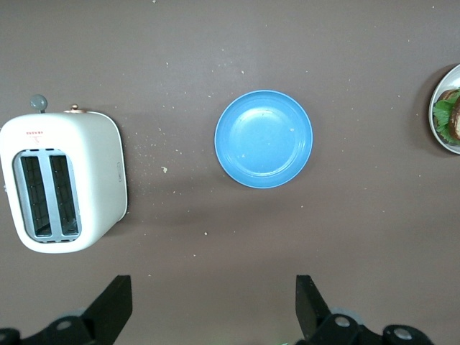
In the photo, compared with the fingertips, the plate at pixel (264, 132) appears higher.
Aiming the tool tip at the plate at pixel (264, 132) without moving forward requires 7.4 cm right and 11.4 cm up.
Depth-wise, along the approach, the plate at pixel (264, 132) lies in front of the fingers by 42.2 cm.
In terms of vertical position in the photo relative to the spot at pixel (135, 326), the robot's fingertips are further up.
